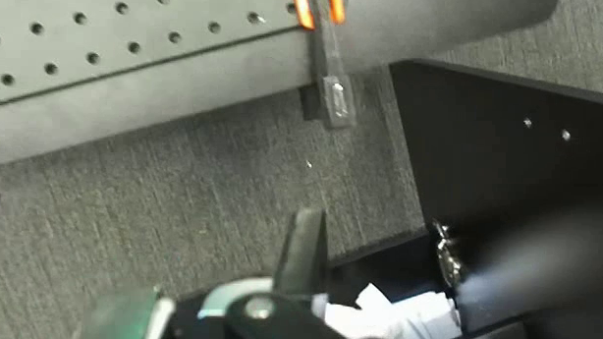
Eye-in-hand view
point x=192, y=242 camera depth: 1341 millimeters.
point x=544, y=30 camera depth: 1342 millimeters.
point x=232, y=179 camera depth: 1327 millimeters.
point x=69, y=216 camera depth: 1297 millimeters.
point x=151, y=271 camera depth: 1339 millimeters.
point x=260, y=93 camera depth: 507 millimeters.
